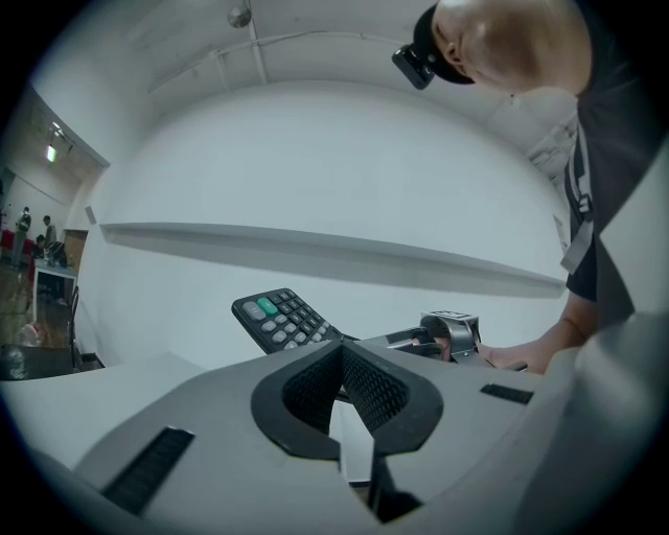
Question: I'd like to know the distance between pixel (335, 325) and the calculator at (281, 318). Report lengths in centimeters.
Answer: 53.3 centimeters

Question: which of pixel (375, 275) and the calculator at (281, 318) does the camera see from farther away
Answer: pixel (375, 275)

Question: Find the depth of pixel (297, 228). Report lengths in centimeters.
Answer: 55.8 centimeters

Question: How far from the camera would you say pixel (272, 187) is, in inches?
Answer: 23.0 inches

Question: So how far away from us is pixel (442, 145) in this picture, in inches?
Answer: 22.2 inches

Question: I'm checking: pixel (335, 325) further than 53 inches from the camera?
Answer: no

